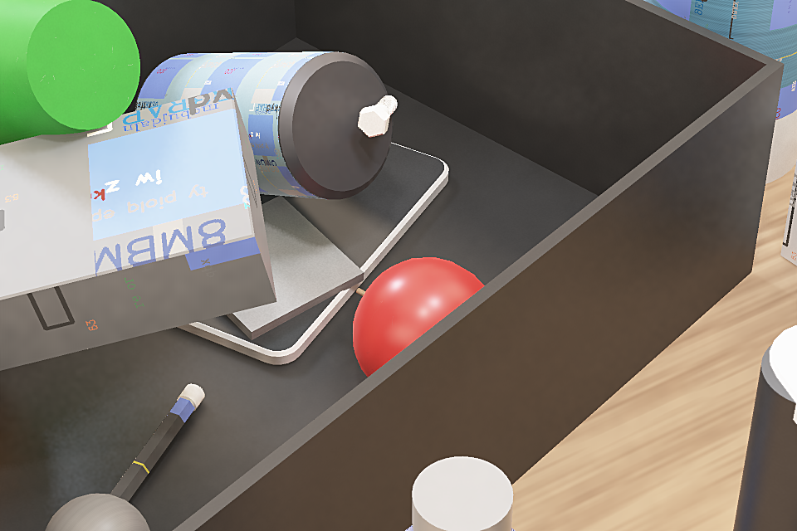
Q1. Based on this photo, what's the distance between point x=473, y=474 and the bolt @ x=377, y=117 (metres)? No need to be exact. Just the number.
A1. 0.29

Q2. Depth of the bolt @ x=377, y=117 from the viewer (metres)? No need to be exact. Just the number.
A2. 0.82

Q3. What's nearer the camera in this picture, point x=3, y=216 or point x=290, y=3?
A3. point x=3, y=216

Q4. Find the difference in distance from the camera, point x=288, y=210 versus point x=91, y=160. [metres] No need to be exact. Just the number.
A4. 0.15

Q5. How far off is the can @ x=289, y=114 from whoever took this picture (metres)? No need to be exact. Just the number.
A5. 0.81

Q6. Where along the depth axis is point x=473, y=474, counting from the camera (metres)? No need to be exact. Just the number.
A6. 0.56

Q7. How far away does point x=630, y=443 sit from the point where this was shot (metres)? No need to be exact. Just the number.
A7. 0.80

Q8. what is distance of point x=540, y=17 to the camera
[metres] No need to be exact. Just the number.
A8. 0.88

